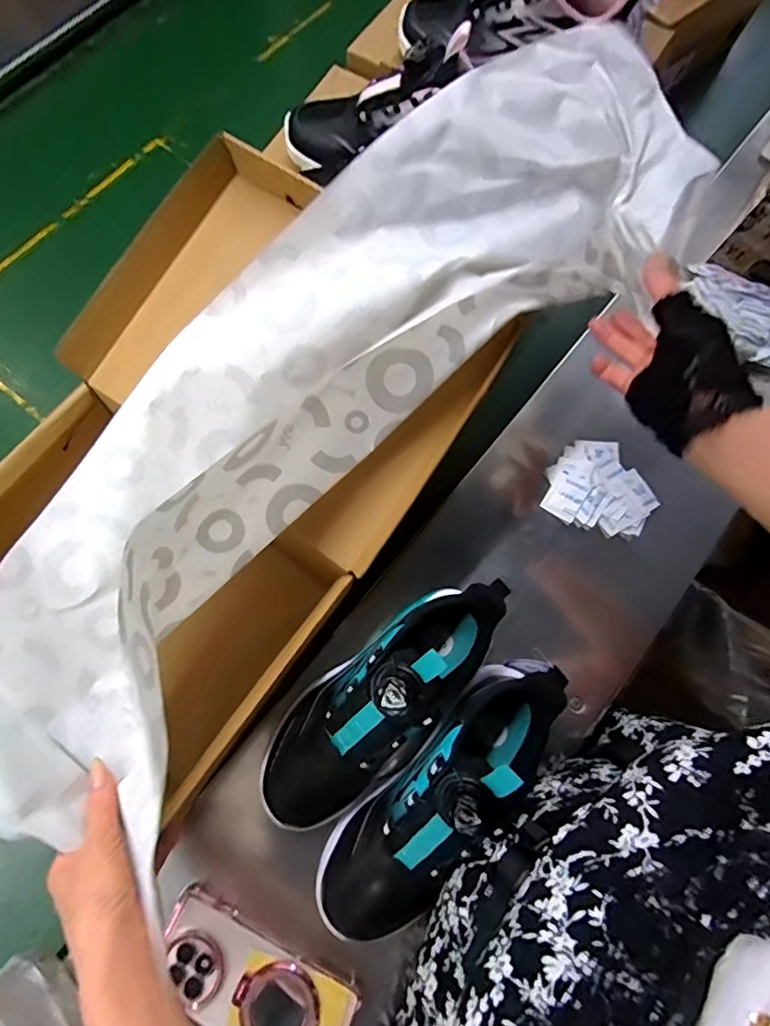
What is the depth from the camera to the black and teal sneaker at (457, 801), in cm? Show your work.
Edge pixels: (552, 665), (331, 932)
Physical size across the view ≈ 26.7 cm
Apparent size = √((552 − 331)² + (932 − 665)²) = 347 px
Focal length ≈ 540 px
Depth = focal length × physical size ÷ apparent size = 540 × 26.7 ÷ 347 = 41.6 cm
